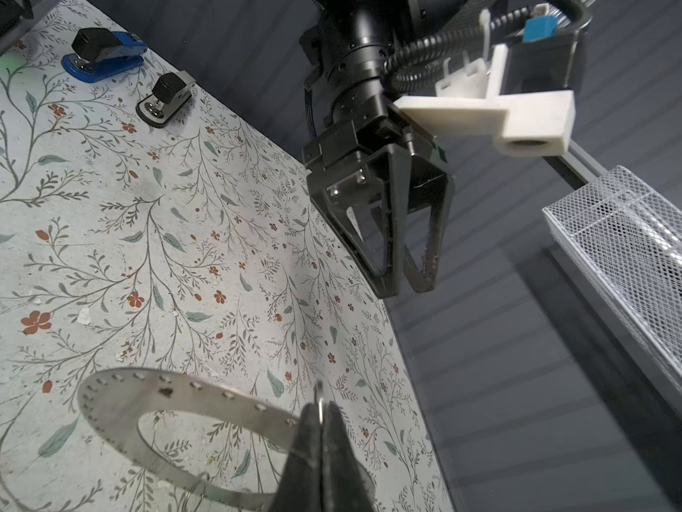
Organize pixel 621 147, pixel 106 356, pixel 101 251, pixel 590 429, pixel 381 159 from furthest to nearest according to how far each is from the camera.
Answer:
pixel 621 147 > pixel 590 429 > pixel 101 251 > pixel 106 356 > pixel 381 159

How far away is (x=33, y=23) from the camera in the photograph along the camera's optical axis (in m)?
0.350

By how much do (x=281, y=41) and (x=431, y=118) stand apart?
57.3 centimetres

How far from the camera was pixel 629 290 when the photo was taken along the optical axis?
0.407 metres

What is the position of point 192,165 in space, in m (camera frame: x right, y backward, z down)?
(-0.233, -0.446, -0.132)

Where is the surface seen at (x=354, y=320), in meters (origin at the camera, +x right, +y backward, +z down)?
(0.023, -0.577, 0.116)

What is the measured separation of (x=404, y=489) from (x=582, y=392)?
310 mm

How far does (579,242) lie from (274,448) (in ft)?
1.589

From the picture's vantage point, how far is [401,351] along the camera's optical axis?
665 mm

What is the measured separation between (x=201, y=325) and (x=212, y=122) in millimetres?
402

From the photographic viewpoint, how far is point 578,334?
513 mm

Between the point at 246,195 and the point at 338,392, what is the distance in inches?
13.45

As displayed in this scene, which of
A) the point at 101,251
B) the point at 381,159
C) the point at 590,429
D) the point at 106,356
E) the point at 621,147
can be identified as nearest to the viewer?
the point at 381,159

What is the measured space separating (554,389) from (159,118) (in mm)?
746

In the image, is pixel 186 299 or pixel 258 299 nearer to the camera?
pixel 186 299

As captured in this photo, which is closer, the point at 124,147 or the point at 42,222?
the point at 42,222

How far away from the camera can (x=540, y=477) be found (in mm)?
488

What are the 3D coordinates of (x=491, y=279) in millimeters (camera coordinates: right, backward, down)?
(305, -628, 45)

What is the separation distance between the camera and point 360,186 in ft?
0.594

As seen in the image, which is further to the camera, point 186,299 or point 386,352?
point 386,352

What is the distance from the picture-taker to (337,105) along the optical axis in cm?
20.8

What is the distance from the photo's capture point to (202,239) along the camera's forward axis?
386mm

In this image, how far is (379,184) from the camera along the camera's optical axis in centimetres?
17.4
